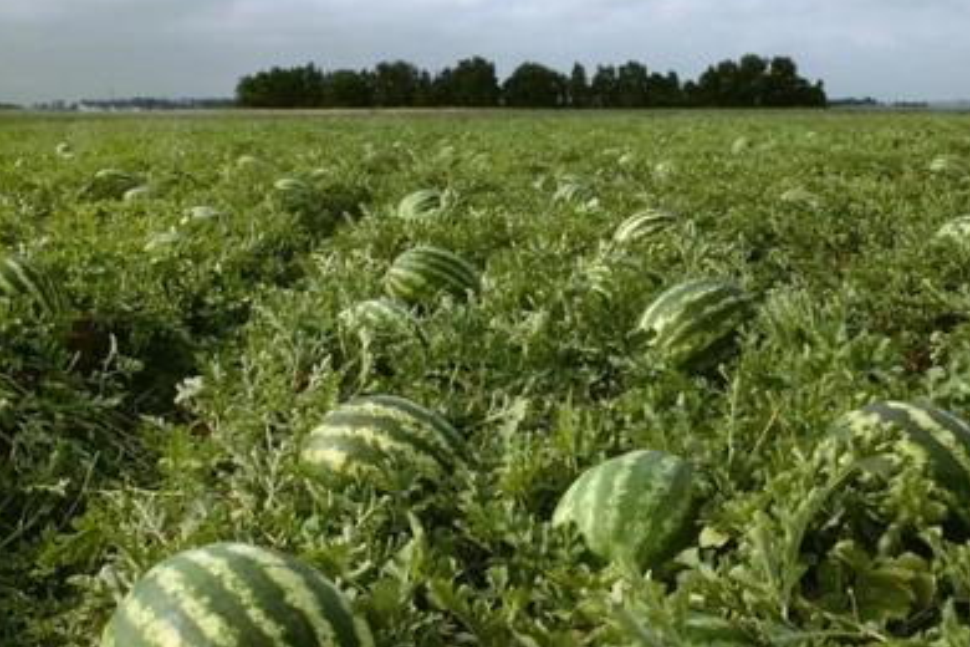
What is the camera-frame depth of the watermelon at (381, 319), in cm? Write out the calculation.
Edge pixels: (339, 318), (414, 315)
True size across the view ≈ 29.6 cm
Size in pixels = √((414 − 339)² + (318 − 315)²) = 75 px
Focal length ≈ 1140 px
Distance from the camera = focal length × true size / size in pixels = 1140 × 29.6 / 75 = 449.9 cm
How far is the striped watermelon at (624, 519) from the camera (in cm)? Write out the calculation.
Edge pixels: (677, 454), (598, 559)
True size across the view ≈ 31.2 cm
Size in pixels = √((677 − 598)² + (559 − 454)²) = 131 px
Distance from the camera = focal length × true size / size in pixels = 1140 × 31.2 / 131 = 271.5 cm
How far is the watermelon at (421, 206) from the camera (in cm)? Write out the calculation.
Edge pixels: (395, 210), (446, 196)
True size across the view ≈ 39.0 cm
Size in pixels = √((446 − 395)² + (210 − 196)²) = 53 px
Distance from the camera = focal length × true size / size in pixels = 1140 × 39.0 / 53 = 838.9 cm
